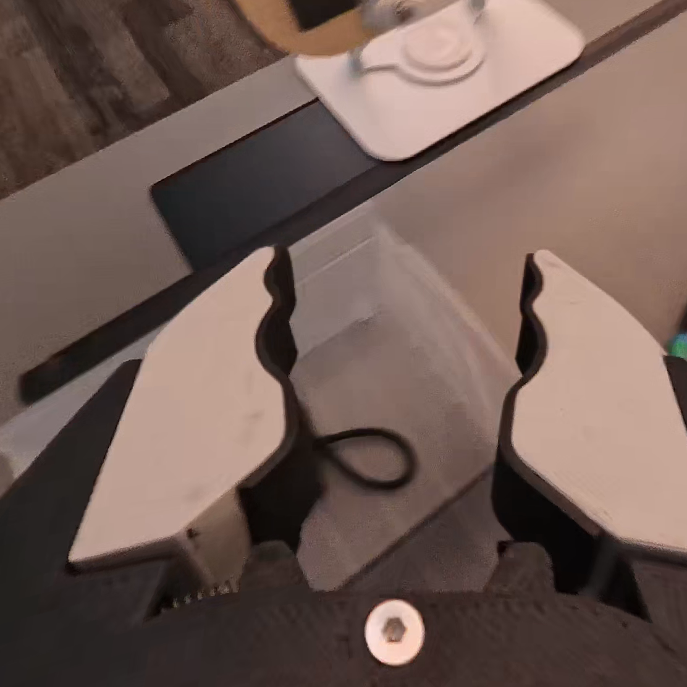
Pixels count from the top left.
If you measured straight from point column 647, row 681 to point column 1, row 139 with a ruler, what would you get? [millimeters] Format: JSON Answer: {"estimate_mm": 1861}
From the camera's point of view, which is nearer: point column 1, row 139 or point column 230, row 464? Format: JSON Answer: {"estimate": "point column 230, row 464"}
Depth order question: does point column 111, row 26 come after point column 177, row 383 going away from the camera? Format: JSON Answer: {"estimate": true}
Let me know whether point column 647, row 681 is farther from the camera than 30 mm. Format: JSON Answer: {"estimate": true}
For this image, determine the depth of point column 108, row 550. [millimeters] Format: JSON Answer: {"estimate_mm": 69}
What's the range from the camera to point column 442, row 579? [millimeters] Format: JSON Answer: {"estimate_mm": 294}
What is the distance between point column 442, row 579 and point column 177, row 383, measured point to point? [millimeters] Format: JSON Answer: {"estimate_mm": 254}
